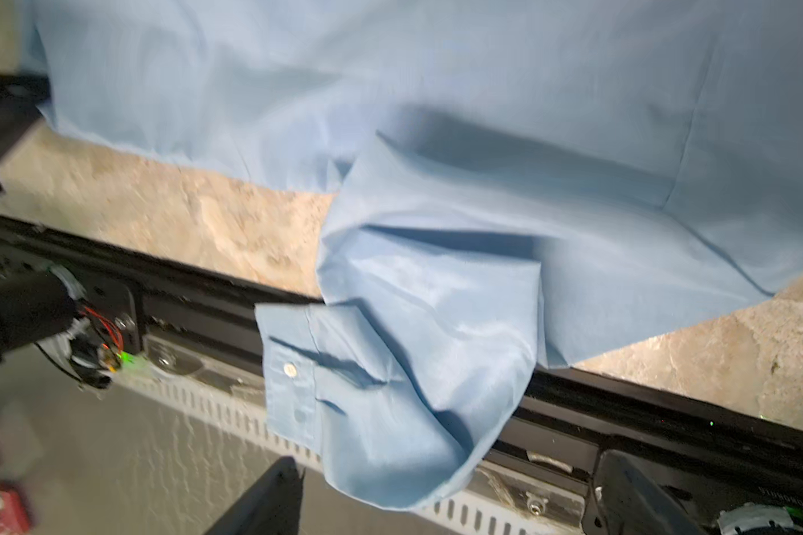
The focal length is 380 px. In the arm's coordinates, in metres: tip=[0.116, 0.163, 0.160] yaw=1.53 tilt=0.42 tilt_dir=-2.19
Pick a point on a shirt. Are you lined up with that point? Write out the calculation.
Shirt: pixel (420, 70)
Going straight down, the gripper lands at: (519, 309)
Error right in the picture ≈ -0.070 m
Error up in the picture ≈ 0.117 m
Picture right, in the arm's axes = (cos(yaw), sin(yaw)) = (cos(1.53), sin(1.53)) = (0.041, 0.999)
Picture up, in the arm's axes = (-sin(yaw), cos(yaw)) = (-0.999, 0.041)
Move = error right × picture right + error up × picture up = -0.070 × (0.041, 0.999) + 0.117 × (-0.999, 0.041) = (-0.120, -0.065) m
New position = tip + move = (0.116, 0.163) + (-0.120, -0.065) = (-0.004, 0.098) m
Length of the move = √((-0.120)² + (-0.065)²) = 0.136 m
Lined up (within 0.02 m)? 0.136 ≥ 0.02, so no
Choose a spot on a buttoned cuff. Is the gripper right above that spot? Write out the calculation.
Buttoned cuff: pixel (294, 372)
Going straight down, the gripper lands at: (519, 309)
Error right in the picture ≈ -0.175 m
Error up in the picture ≈ -0.082 m
Picture right, in the arm's axes = (cos(yaw), sin(yaw)) = (cos(1.53), sin(1.53)) = (0.041, 0.999)
Picture up, in the arm's axes = (-sin(yaw), cos(yaw)) = (-0.999, 0.041)
Move = error right × picture right + error up × picture up = -0.175 × (0.041, 0.999) + (-0.082) × (-0.999, 0.041) = (0.075, -0.178) m
New position = tip + move = (0.116, 0.163) + (0.075, -0.178) = (0.191, -0.015) m
Length of the move = √(0.075² + (-0.178)²) = 0.193 m
Lined up (within 0.02 m)? 0.193 ≥ 0.02, so no
